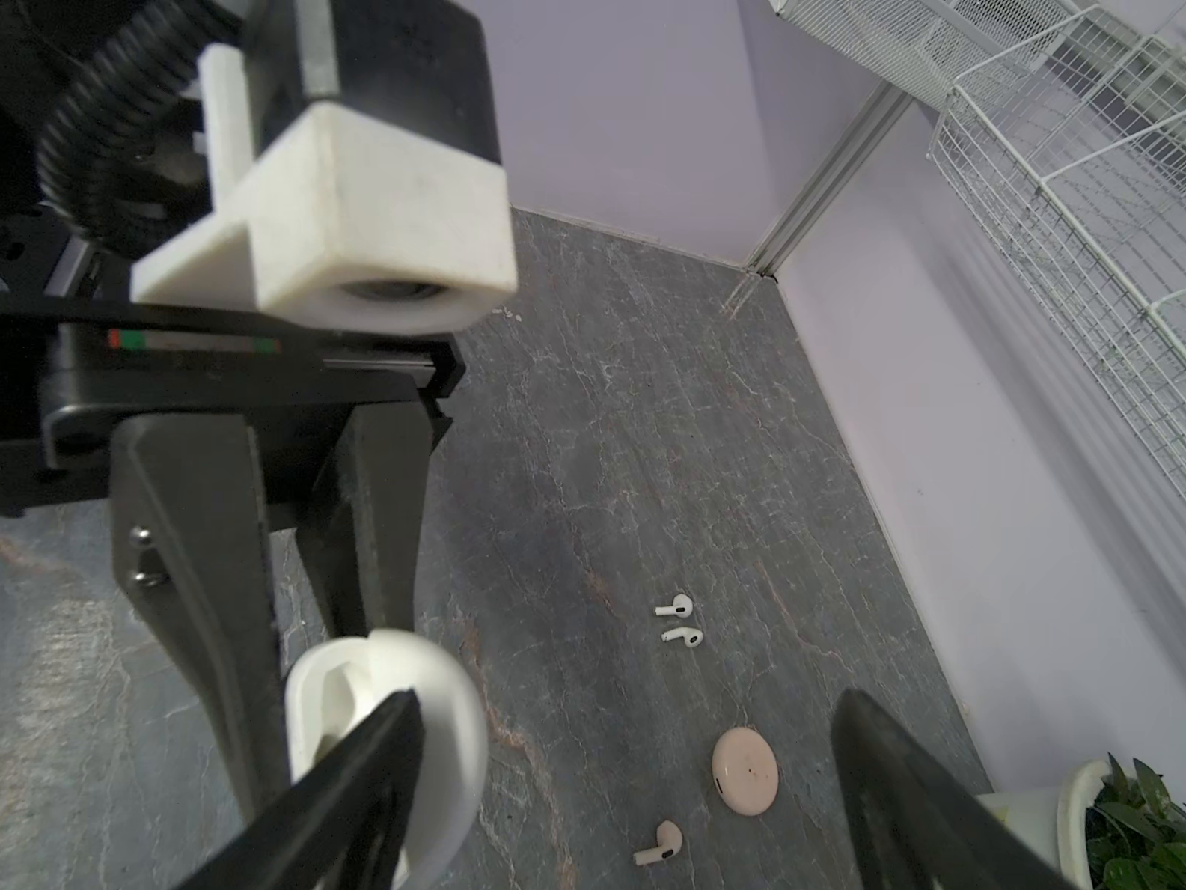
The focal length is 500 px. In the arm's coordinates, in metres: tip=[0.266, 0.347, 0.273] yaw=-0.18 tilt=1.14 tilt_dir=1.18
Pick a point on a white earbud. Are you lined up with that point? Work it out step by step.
White earbud: at (680, 609)
Where the gripper would land if lowered straight down: (427, 791)
Gap right in the image ≈ 0.170 m
Gap up in the image ≈ 0.115 m
Image right, in the arm's axes = (cos(yaw), sin(yaw)) = (cos(-0.18), sin(-0.18)) = (0.984, -0.179)
Image up, in the arm's axes = (-sin(yaw), cos(yaw)) = (0.179, 0.984)
Move = gap right × image right + gap up × image up = 0.170 × (0.984, -0.179) + 0.115 × (0.179, 0.984) = (0.188, 0.083) m
Target = tip + move = (0.266, 0.347) + (0.188, 0.083) = (0.454, 0.430) m
Length of the move = √(0.188² + 0.083²) = 0.206 m
Lined up (within 0.02 m)? 0.206 ≥ 0.02, so no
